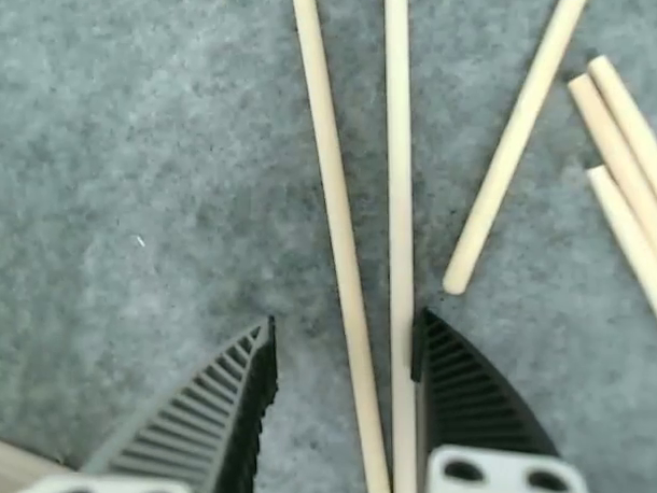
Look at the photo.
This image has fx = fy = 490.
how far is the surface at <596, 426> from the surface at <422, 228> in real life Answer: 62 millimetres.
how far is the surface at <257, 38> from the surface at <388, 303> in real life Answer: 74 millimetres.
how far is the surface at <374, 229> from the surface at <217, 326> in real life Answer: 48 millimetres.
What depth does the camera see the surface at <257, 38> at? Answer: 122 millimetres.
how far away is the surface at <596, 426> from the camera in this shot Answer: 116 millimetres.
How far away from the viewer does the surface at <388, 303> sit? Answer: 121 millimetres.
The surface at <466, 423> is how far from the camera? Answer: 86 millimetres.
